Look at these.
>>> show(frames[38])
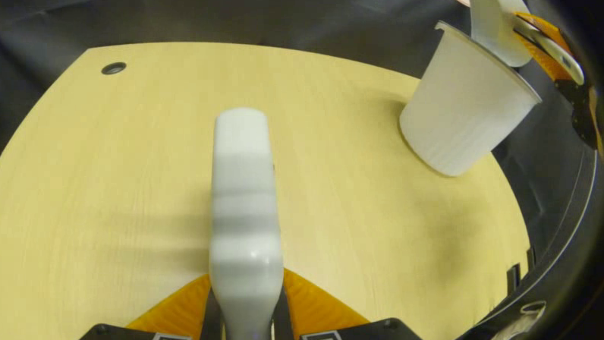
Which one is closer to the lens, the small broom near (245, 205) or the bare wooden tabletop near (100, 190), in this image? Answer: small broom
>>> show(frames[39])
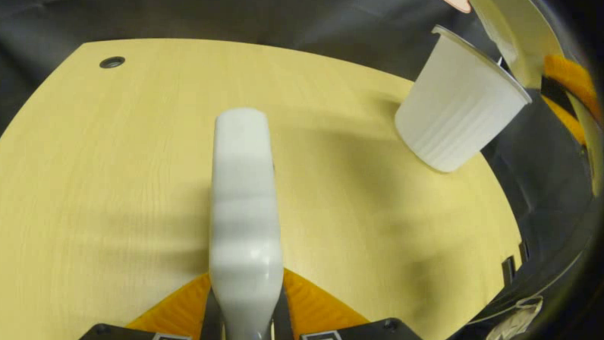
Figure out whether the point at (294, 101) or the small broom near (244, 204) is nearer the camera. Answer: small broom near (244, 204)
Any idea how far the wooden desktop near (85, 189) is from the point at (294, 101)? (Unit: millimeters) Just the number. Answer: 358
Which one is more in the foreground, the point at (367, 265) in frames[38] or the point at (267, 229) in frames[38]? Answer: point at (267, 229) in frames[38]
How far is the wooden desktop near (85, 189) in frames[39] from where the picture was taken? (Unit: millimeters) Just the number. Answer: 191
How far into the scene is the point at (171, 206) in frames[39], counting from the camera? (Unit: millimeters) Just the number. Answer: 227
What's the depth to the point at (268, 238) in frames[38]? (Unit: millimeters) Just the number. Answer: 113
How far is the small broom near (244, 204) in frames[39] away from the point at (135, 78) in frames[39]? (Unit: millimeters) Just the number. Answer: 390
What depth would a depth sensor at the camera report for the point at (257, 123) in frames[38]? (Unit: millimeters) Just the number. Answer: 149
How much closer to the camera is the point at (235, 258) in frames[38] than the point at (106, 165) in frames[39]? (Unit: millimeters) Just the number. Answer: 116
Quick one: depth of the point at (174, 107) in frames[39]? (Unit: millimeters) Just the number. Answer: 310
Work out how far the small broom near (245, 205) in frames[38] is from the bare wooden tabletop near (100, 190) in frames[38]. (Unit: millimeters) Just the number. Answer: 227
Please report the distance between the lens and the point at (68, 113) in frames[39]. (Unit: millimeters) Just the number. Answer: 235
